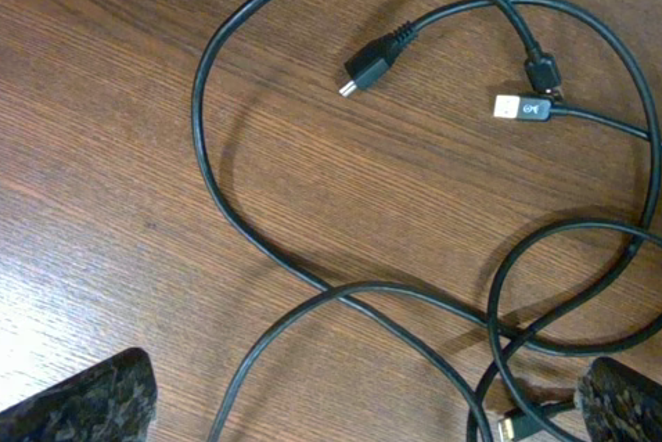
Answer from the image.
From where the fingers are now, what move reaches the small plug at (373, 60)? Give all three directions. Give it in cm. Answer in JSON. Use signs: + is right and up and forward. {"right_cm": 0, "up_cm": 4, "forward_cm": 18}
